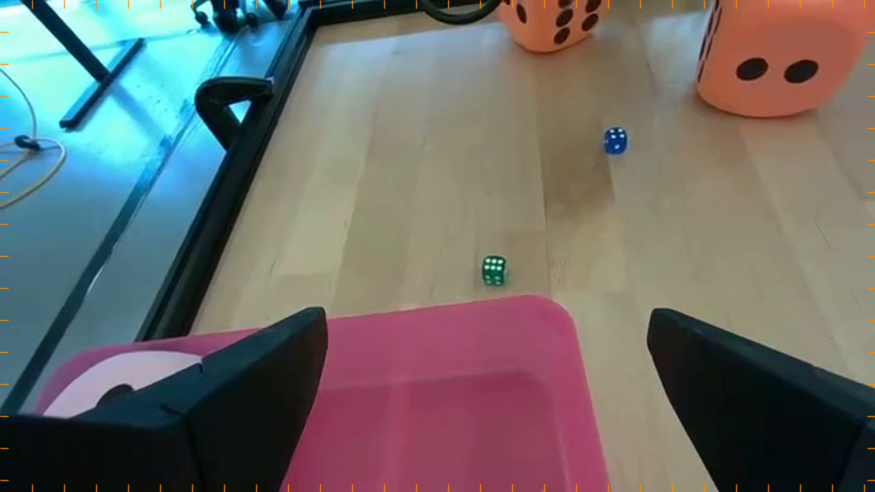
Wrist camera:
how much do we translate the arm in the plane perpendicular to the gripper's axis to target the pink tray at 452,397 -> 0.2 in left, 4.4 in down
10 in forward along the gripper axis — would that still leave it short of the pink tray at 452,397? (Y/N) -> N
